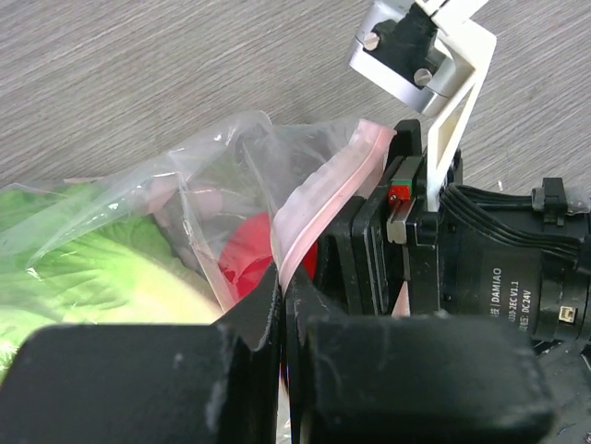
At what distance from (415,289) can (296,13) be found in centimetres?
22.7

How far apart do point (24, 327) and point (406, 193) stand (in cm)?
26.6

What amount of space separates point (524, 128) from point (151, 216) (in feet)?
0.977

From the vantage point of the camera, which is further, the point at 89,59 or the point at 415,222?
the point at 89,59

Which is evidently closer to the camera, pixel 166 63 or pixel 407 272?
pixel 407 272

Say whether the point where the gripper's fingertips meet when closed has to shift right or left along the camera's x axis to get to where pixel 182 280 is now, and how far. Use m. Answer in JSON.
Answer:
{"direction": "left", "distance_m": 0.078}

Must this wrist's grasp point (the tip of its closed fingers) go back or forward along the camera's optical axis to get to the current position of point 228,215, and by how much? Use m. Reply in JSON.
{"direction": "forward", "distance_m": 0.119}

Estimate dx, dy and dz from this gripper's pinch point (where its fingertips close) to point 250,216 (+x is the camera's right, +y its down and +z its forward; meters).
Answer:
(-0.031, -0.023, 0.121)

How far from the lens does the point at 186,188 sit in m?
0.262

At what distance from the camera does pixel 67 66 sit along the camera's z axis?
0.819ft

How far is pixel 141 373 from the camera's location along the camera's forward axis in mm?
31

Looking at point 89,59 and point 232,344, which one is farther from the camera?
point 89,59

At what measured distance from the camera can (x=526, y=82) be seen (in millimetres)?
288

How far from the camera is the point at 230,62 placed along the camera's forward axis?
26.2 cm

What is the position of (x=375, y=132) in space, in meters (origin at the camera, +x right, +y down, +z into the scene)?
(0.036, -0.041, 0.164)

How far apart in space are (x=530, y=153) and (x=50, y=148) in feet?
1.186

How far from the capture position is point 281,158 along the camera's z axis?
0.882 ft

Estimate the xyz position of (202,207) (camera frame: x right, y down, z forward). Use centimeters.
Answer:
(-6.8, -1.2, 26.5)

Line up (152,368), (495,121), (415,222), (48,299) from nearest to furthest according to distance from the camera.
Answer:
(152,368), (415,222), (48,299), (495,121)

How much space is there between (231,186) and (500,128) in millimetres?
216

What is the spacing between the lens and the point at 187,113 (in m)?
0.259

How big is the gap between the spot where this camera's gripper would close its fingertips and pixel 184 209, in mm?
140

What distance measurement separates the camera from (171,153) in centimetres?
25.7

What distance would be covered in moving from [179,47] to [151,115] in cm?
5.3

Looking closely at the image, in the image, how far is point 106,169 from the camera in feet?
0.830

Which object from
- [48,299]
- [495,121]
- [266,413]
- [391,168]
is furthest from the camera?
[495,121]

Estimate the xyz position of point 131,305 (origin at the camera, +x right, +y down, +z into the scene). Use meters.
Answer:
(-0.117, 0.058, 0.255)
